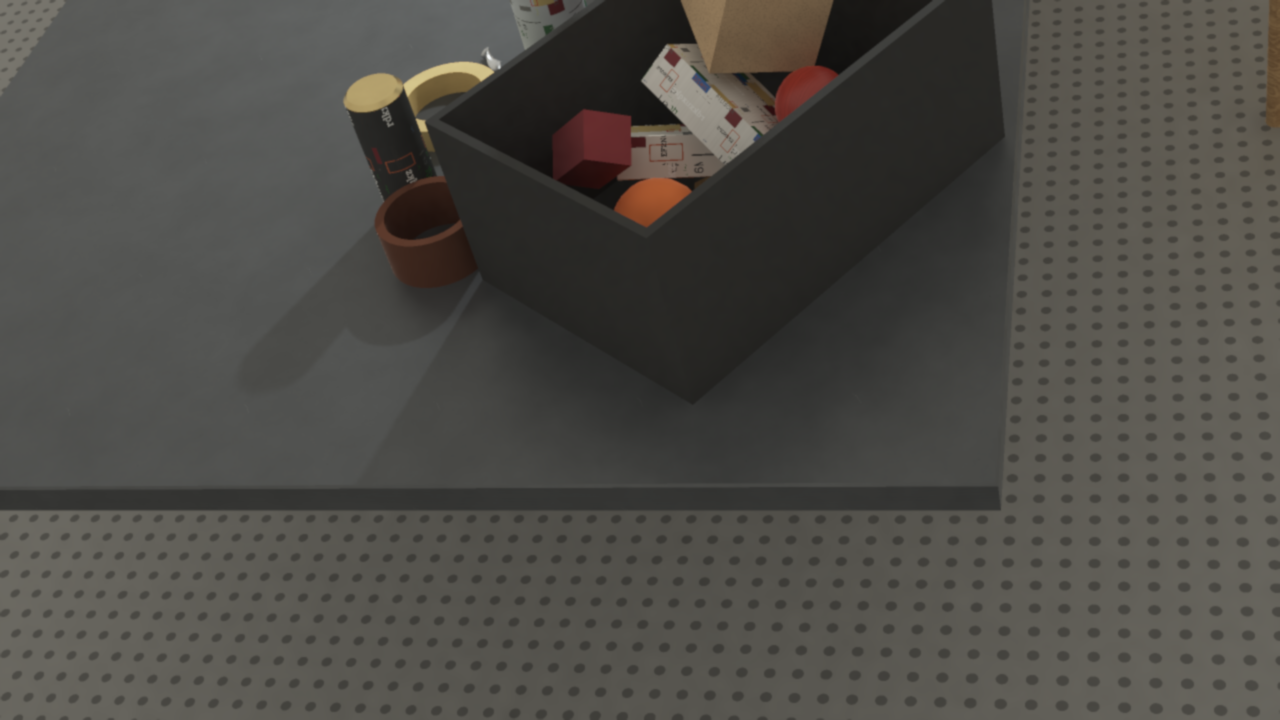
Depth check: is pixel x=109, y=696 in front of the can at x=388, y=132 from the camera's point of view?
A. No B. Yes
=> A
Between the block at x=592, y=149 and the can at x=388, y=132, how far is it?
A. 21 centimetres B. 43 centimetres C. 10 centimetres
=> A
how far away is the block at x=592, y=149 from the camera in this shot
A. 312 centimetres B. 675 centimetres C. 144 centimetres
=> C
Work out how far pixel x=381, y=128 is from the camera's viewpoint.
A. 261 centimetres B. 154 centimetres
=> B
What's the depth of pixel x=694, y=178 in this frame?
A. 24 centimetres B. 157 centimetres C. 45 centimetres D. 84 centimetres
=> B
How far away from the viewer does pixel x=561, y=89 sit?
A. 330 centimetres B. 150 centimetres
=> B
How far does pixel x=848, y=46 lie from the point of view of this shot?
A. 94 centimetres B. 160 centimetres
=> B
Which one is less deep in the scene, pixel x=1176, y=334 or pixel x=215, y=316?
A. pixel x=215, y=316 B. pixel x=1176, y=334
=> A
